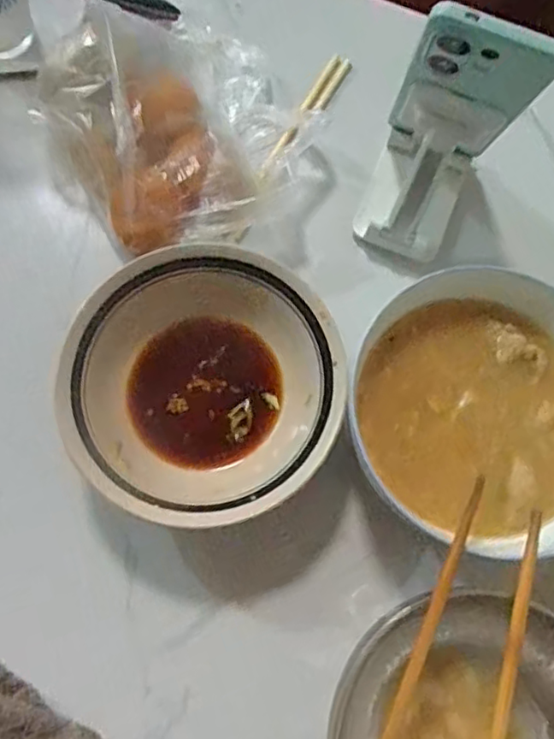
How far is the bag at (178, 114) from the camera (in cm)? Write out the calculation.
Edge pixels: (44, 125), (319, 125)
True span ≈ 20.7 cm
Span in pixels = 319 - 44 = 275 px
Focal length ≈ 610 px
Distance = focal length · true span / span in pixels = 610 · 20.7 / 275 = 45.9 cm
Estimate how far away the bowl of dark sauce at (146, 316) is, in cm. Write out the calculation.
Edge pixels: (54, 386), (348, 386)
True span ≈ 19.1 cm
Span in pixels = 348 - 54 = 294 px
Distance = focal length · true span / span in pixels = 610 · 19.1 / 294 = 39.6 cm
